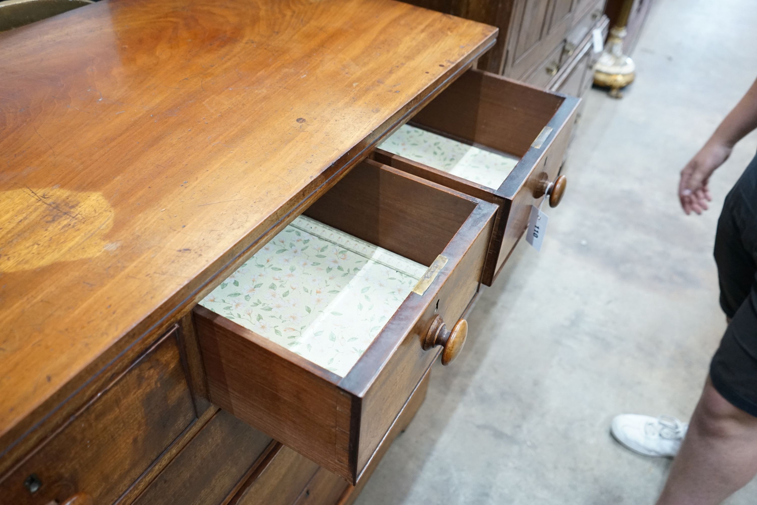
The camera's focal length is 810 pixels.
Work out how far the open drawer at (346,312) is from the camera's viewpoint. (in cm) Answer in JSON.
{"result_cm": 114}
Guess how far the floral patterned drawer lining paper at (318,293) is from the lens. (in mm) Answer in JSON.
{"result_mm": 1161}
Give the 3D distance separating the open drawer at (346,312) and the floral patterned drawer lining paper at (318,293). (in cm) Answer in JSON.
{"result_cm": 5}
